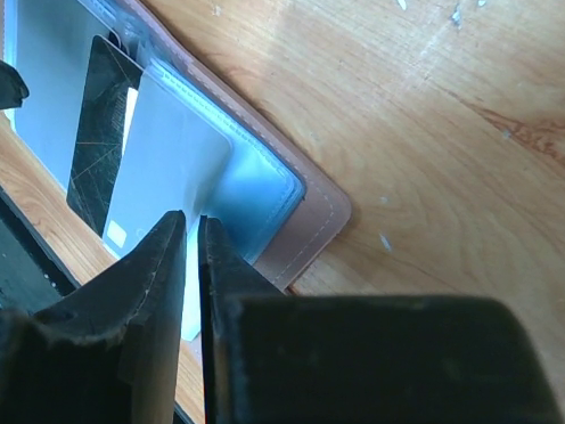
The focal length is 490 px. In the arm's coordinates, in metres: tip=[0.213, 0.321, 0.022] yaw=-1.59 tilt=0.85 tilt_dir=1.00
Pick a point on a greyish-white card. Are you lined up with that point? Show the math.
Greyish-white card: pixel (172, 162)
Spot straight below the gripper: (215, 210)
Offset right in the image: about -0.010 m
Offset up in the image: about 0.017 m
Image right, in the arm's axes = (cos(yaw), sin(yaw)) = (cos(-1.59), sin(-1.59)) = (-0.019, -1.000)
Image up, in the arm's axes = (-sin(yaw), cos(yaw)) = (1.000, -0.019)
Move = offset right * image right + offset up * image up = -0.010 * (-0.019, -1.000) + 0.017 * (1.000, -0.019) = (0.017, 0.010) m
Target = tip + move = (0.213, 0.321) + (0.017, 0.010) = (0.230, 0.331) m
Distance to move = sqrt(0.017^2 + 0.010^2) = 0.01972 m
Lined up (within 0.02 m)? 0.01972 < 0.02, so yes
